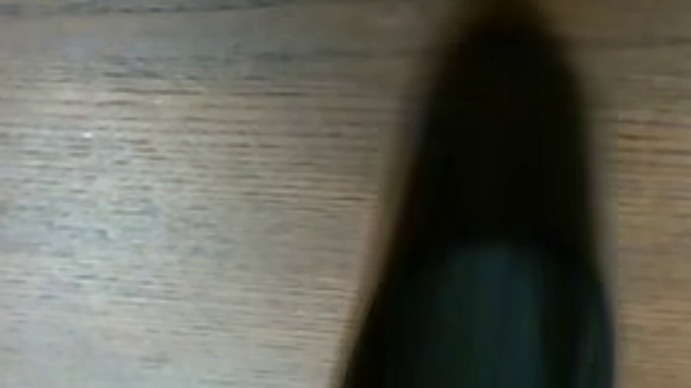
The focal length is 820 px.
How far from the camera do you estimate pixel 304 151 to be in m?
0.157

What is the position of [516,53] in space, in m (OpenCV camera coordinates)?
(0.029, -0.023, 0.134)

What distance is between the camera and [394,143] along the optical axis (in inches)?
5.94

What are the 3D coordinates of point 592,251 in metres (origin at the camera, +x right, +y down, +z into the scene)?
(0.049, 0.011, 0.156)

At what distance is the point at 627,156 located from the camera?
5.58 inches

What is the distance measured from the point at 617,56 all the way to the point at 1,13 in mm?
106

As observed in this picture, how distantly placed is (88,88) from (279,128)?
36 millimetres

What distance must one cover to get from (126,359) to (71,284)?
0.026 meters

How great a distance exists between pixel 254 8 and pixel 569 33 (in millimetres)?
52

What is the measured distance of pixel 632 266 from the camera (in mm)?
157

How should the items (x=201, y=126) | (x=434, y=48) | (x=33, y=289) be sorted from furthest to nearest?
(x=33, y=289), (x=201, y=126), (x=434, y=48)

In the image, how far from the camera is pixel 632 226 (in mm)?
151

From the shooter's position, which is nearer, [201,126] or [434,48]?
[434,48]

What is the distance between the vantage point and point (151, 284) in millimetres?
190

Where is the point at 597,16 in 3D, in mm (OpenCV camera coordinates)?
(40, -28, 127)

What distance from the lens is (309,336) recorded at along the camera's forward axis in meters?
0.190

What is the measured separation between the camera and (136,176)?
6.71 inches

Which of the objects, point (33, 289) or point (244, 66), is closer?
point (244, 66)

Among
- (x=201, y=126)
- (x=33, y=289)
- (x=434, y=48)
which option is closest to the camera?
(x=434, y=48)

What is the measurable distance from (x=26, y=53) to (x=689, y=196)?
4.85 inches

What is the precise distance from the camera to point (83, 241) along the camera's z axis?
0.185 m
